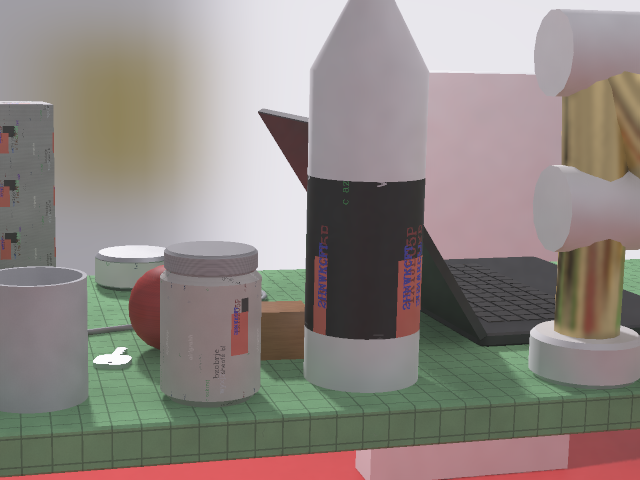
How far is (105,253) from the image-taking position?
115.2cm

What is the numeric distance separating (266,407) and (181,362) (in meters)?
0.07

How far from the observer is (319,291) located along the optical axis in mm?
812

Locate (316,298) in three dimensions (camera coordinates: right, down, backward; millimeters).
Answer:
(-3, 43, -816)

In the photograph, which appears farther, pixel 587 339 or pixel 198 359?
pixel 587 339

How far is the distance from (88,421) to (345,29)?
32.5cm

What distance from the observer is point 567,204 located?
0.81m

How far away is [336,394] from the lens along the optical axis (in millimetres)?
804

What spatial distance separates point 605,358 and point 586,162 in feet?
0.48

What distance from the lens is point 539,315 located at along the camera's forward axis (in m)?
1.01

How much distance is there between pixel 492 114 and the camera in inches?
116.20

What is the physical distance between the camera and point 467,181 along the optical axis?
2.96 m

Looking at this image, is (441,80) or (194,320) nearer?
(194,320)

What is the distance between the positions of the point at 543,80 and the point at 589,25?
0.06m

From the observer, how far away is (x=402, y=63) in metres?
0.78

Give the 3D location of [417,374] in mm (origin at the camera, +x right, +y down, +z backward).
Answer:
(74, 102, -843)

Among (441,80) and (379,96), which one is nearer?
(379,96)
